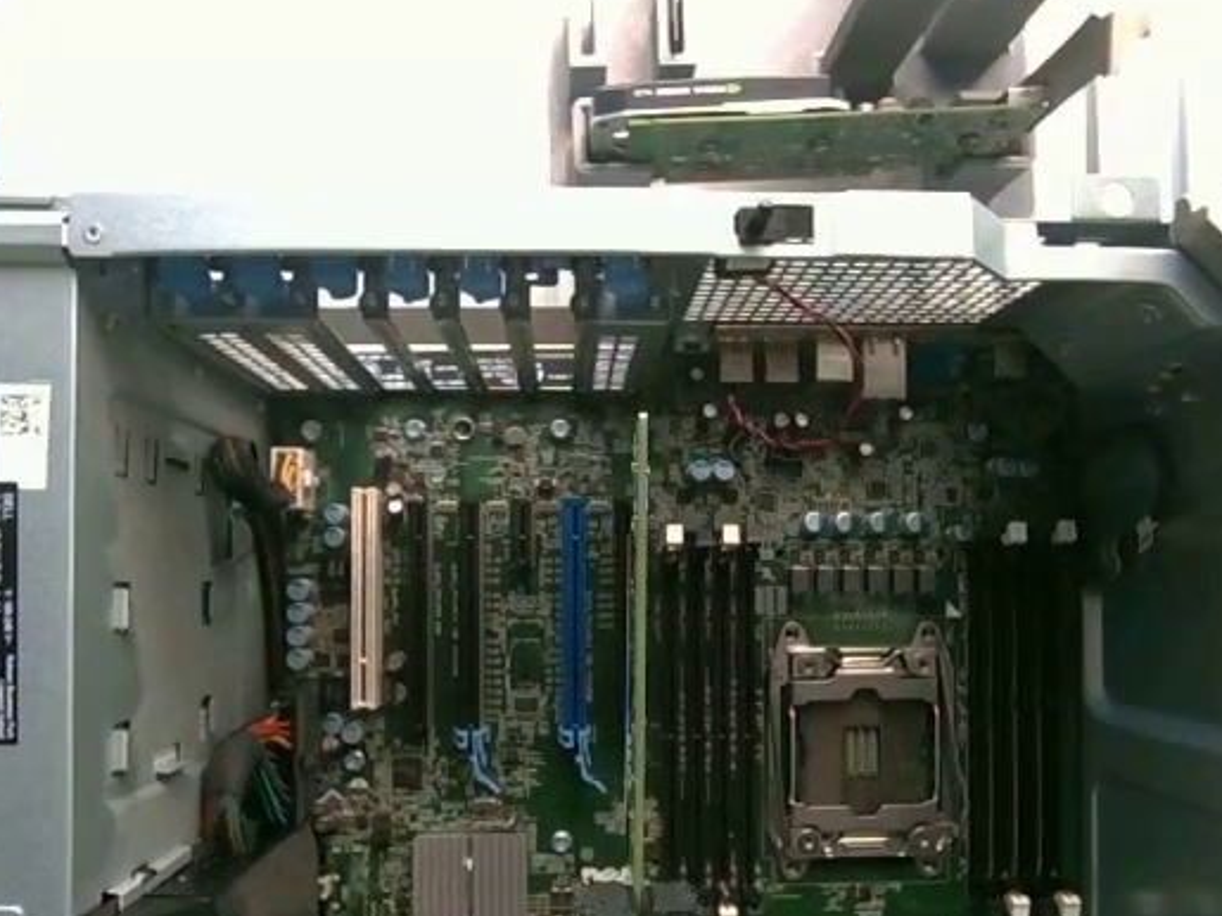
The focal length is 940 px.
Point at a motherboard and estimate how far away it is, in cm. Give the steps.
Pixel: (717, 637)
Opposite edges: (319, 707), (1075, 693)
Size in the image = √((1075 − 319)² + (707 − 693)²) = 756 px
Actual size ≈ 30.6 cm
Distance from the camera = focal length × actual size ÷ size in the image = 940 × 30.6 ÷ 756 = 38.0 cm
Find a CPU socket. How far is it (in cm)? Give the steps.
Pixel: (860, 717)
Opposite edges: (863, 649), (863, 855)
Size in the image = 855 − 649 = 206 px
Actual size ≈ 8.2 cm
Distance from the camera = focal length × actual size ÷ size in the image = 940 × 8.2 ÷ 206 = 37.4 cm
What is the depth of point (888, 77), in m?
0.392
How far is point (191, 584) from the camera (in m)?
0.301
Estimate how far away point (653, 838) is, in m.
0.373
